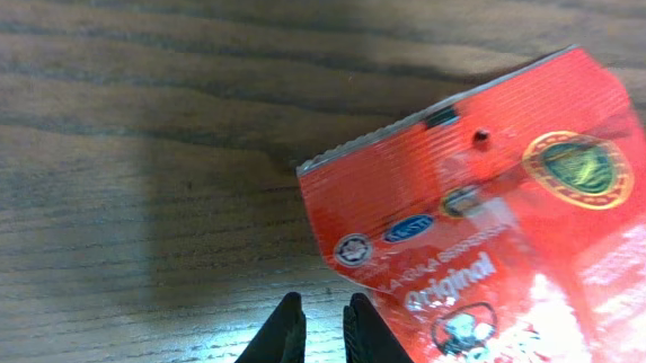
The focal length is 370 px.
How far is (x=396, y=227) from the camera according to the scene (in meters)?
0.105

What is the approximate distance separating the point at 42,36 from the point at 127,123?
32 millimetres

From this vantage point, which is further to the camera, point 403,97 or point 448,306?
point 403,97

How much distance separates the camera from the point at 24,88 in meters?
0.100

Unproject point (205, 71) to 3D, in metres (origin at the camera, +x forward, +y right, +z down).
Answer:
(0.108, -0.035, -0.033)

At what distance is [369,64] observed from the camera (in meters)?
0.117

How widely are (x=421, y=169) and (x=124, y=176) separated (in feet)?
0.287

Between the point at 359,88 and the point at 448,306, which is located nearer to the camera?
the point at 448,306

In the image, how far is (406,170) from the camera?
0.111 meters

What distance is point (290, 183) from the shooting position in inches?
4.51

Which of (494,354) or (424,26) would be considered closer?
(494,354)

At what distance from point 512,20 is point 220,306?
5.35 inches

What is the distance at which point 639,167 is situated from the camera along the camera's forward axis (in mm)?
110

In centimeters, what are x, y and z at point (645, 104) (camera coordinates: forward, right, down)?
(13.8, 12.3, -2.9)

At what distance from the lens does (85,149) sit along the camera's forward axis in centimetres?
10.3

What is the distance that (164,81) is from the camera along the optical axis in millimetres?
106

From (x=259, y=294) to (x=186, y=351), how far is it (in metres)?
0.028

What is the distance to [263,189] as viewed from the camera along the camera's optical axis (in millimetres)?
113

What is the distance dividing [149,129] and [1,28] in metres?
0.045

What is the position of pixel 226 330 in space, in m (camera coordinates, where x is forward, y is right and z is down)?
(0.113, -0.030, 0.047)

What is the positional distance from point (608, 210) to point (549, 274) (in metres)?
0.028
